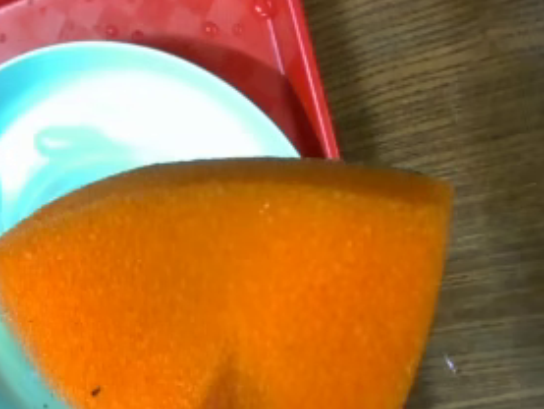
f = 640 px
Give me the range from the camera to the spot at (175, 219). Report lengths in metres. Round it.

0.07 m

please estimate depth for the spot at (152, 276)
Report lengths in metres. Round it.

0.07 m

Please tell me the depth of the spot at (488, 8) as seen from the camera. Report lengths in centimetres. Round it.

22 cm

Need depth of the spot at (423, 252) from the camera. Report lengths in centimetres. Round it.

7 cm

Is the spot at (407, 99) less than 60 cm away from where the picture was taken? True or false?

true

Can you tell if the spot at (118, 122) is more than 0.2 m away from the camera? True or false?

true

